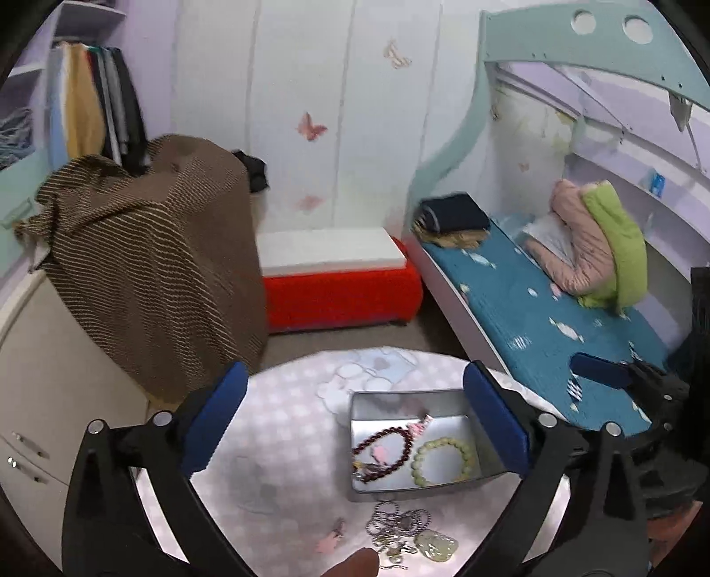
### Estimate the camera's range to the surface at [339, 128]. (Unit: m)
1.033

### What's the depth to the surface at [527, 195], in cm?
139.6

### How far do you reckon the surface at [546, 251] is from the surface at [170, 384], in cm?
160.2

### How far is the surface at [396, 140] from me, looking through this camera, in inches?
43.7

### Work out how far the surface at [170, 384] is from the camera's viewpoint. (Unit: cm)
63.7

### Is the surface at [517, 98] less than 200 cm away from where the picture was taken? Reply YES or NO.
YES

